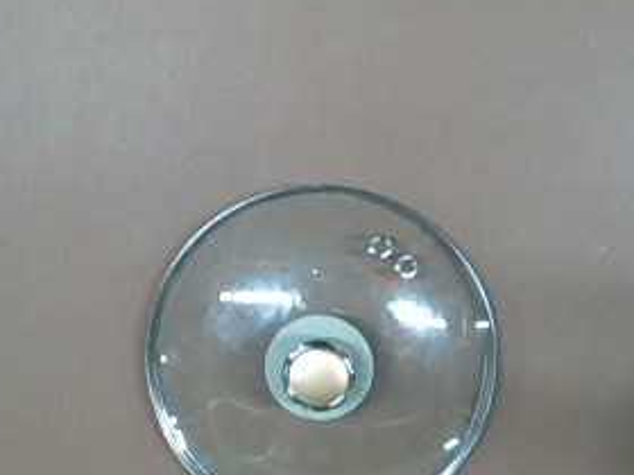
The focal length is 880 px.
Operator: Find the distance between the surface at (32, 369) and the camera.
(A) 1172 mm
(B) 4327 mm
(C) 610 mm
(D) 2252 mm
Robot: C
Operator: What's the z-distance of the lid at (322, 358) from the camera?
(A) 2266 mm
(B) 4581 mm
(C) 554 mm
(D) 1121 mm
Robot: C
Operator: Compute the depth of the surface at (263, 268) in camera coordinates.
(A) 604 mm
(B) 420 mm
(C) 292 mm
(D) 203 mm
Robot: A
Operator: Distance, the surface at (263, 268) to the lid at (322, 358)?
(A) 84 mm
(B) 50 mm
(C) 143 mm
Robot: A
Operator: Less than 1000 mm from the camera: is that where the surface at (189, 227) is?
(A) Yes
(B) No
Robot: A
Operator: How far off is the surface at (592, 177) from the surface at (32, 369)?
(A) 408 mm
(B) 2847 mm
(C) 1490 mm
(D) 779 mm
Robot: A
